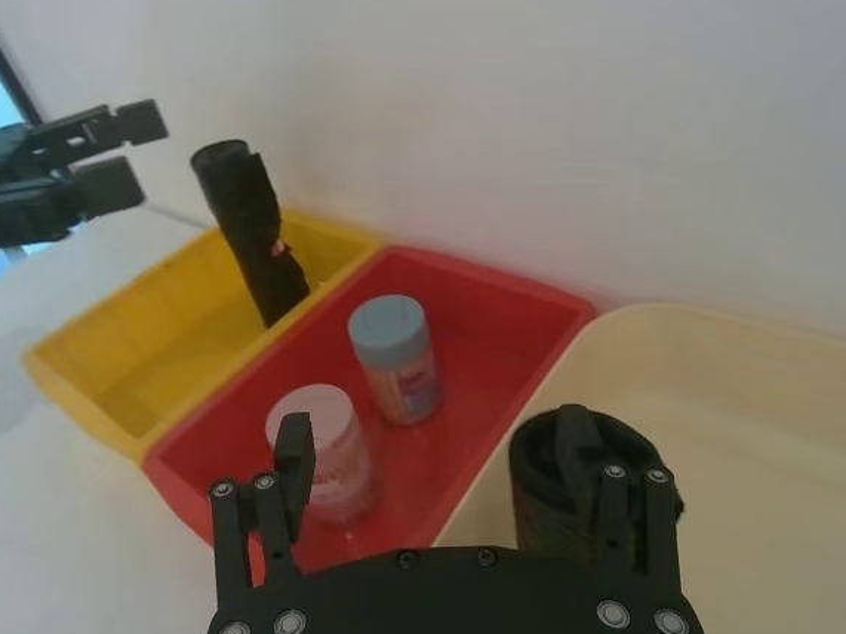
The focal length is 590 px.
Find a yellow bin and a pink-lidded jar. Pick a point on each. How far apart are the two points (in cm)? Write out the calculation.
Yellow bin: at (132, 365), depth: about 50.6 cm
Pink-lidded jar: at (342, 483), depth: about 32.7 cm
Offset in the image plane: about 20.8 cm
Depth offset = 50.6 - 32.7 = 17.9 cm
Distance = sqrt(offset in the image plane^2 + depth offset^2) = sqrt(20.8^2 + 17.9^2) = 27.4 cm
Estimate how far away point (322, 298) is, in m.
0.427
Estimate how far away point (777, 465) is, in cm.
34.0
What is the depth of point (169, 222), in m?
0.716
